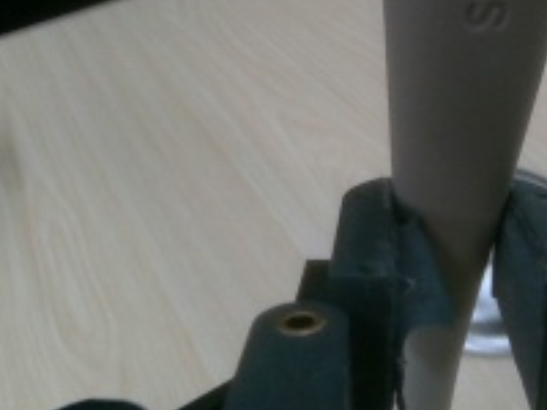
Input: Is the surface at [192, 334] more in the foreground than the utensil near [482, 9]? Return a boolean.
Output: false
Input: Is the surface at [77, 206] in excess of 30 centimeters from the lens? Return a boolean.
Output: true
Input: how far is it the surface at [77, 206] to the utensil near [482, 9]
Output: About 40.9 centimeters apart.
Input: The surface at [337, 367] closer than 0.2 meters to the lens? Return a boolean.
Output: true
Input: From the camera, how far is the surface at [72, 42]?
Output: It's 60.8 centimeters away.
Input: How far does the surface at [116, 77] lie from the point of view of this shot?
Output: I'd estimate 54.9 centimeters.
